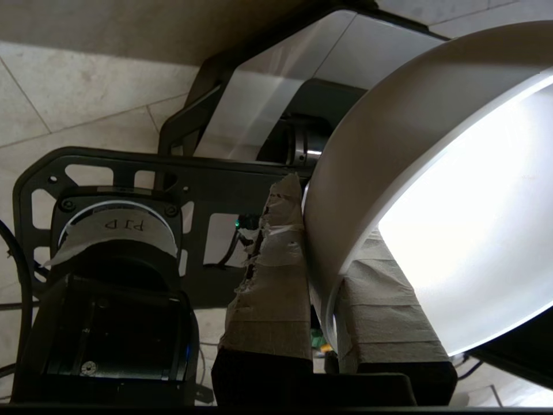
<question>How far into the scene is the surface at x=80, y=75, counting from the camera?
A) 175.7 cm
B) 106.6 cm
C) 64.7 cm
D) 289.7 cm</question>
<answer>C)</answer>
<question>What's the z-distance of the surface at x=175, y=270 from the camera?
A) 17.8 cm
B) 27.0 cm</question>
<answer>B)</answer>
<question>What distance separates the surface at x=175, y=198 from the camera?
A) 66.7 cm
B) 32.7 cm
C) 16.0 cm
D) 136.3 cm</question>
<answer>B)</answer>
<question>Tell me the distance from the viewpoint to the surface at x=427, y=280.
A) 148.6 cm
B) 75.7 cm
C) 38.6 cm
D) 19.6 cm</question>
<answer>D)</answer>
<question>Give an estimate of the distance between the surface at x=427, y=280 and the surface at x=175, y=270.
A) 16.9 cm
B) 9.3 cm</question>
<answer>A)</answer>
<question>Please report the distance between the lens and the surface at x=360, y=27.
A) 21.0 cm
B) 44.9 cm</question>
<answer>B)</answer>
